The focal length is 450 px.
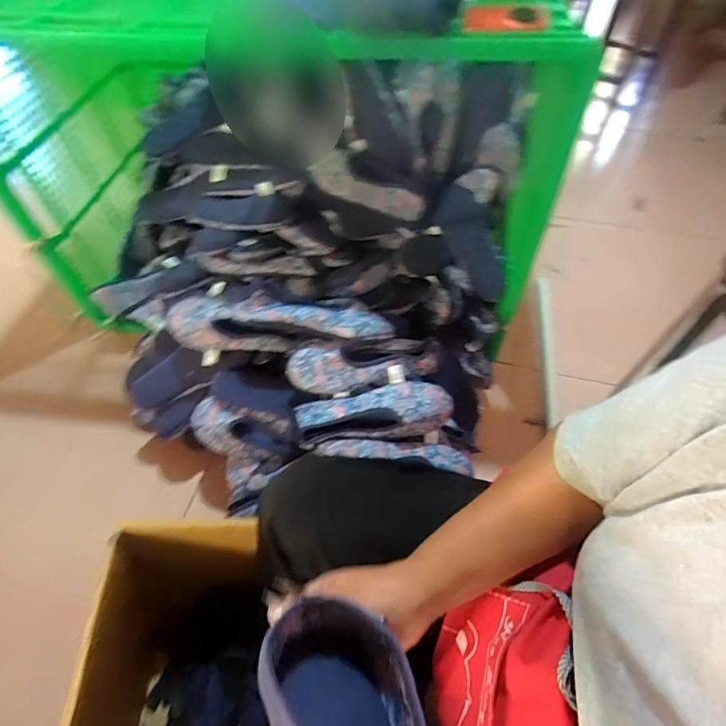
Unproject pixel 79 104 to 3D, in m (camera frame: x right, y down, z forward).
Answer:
(-0.651, -0.594, 1.035)

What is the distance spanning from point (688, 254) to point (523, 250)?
76.6cm

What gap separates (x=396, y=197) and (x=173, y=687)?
98.1 centimetres

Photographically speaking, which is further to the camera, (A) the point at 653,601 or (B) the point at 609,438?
(B) the point at 609,438

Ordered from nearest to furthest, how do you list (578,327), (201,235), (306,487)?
(306,487), (201,235), (578,327)

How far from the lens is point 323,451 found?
730 millimetres

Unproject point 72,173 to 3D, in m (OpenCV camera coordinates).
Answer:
(-0.679, -0.442, 1.052)

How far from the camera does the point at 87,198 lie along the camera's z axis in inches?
42.85

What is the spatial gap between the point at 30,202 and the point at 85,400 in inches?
17.99

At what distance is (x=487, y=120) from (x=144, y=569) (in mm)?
1017

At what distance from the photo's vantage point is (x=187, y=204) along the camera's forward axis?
1.040m

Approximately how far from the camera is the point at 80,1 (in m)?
1.059

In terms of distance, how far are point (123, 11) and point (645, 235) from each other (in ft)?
4.981

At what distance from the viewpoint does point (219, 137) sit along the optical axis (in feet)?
3.531

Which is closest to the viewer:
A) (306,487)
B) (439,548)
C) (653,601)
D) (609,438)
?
(653,601)

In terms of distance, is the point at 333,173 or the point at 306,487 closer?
the point at 306,487

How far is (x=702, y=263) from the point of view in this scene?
4.612ft

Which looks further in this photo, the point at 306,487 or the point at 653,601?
the point at 306,487

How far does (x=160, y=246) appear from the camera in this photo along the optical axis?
116.8 centimetres

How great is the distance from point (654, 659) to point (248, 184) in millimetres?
1002

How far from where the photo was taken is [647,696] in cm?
25.4

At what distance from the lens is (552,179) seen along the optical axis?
95.7 centimetres

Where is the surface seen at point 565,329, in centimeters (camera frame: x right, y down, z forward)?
(64.0, -10.7, 142.8)
